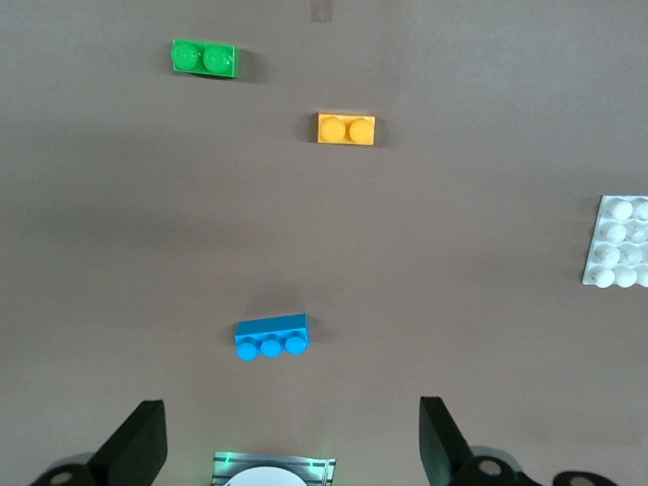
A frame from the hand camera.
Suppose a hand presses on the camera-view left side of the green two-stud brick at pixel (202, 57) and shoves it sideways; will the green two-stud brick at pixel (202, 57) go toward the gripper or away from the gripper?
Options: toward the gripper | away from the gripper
toward the gripper
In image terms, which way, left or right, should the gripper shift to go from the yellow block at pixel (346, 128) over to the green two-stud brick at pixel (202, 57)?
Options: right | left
left
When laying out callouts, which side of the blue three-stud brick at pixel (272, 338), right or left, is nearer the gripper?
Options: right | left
right
